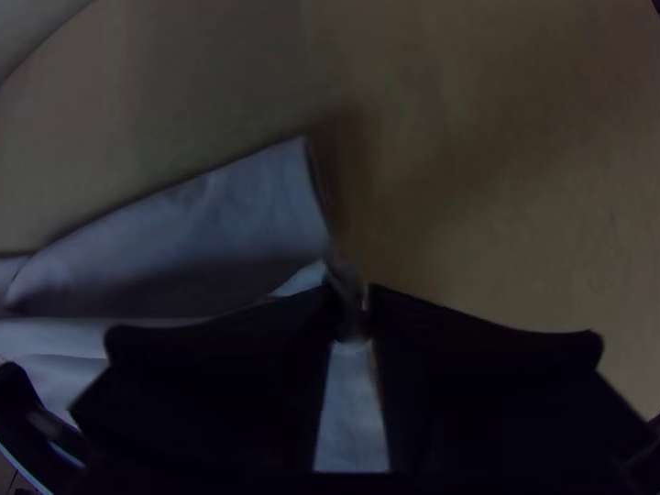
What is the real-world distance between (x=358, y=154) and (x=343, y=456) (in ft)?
0.554

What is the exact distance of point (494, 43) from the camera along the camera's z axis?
0.405 ft

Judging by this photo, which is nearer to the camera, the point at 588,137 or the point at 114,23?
the point at 588,137

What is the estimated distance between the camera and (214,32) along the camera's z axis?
139 mm

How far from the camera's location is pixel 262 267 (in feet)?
0.463

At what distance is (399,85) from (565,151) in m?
0.097

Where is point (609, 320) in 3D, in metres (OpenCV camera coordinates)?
(0.173, 0.054, 0.137)

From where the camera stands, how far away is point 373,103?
0.137m

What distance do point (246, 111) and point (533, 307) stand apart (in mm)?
182

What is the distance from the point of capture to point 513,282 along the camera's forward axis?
0.464ft

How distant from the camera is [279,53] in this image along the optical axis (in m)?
0.138

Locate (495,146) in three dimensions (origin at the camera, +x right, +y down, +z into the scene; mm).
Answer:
(81, -48, 133)

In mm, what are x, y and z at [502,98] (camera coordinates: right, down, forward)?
(87, -73, 128)

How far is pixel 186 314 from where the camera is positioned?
0.495 feet

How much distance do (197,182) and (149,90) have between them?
78mm

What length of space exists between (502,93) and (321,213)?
0.110m

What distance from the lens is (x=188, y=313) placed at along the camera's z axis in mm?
151

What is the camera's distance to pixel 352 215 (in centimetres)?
14.6
